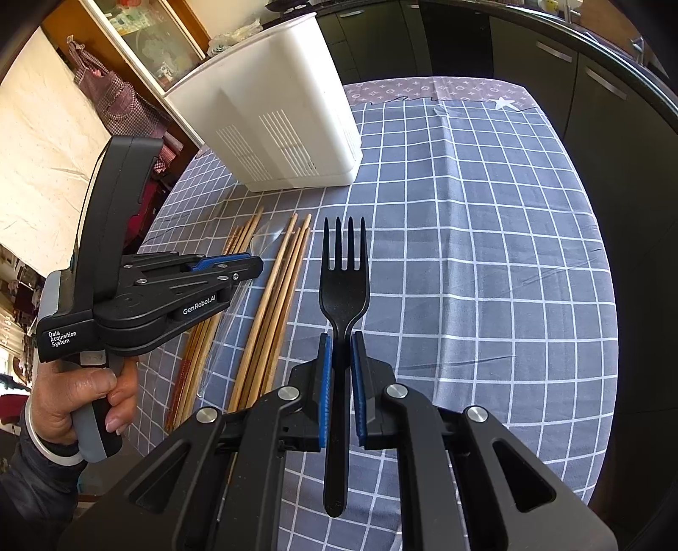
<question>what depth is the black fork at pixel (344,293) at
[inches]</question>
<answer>about 5.2 in</answer>
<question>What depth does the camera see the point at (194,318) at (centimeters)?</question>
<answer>about 12.9 cm</answer>
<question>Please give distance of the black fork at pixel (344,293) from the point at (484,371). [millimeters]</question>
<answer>about 101 mm</answer>
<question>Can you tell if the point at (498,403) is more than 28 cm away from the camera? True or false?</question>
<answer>false</answer>
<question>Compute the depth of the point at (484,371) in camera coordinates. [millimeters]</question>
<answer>about 137 mm</answer>
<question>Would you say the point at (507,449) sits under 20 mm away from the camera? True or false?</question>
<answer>false</answer>
